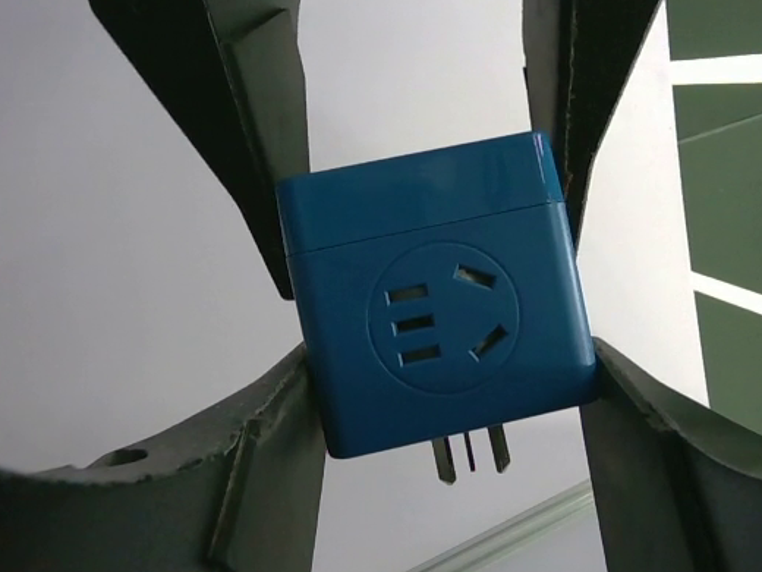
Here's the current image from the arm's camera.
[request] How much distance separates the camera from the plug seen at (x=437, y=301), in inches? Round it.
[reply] 4
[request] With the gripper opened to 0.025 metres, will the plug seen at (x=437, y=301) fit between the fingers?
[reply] no
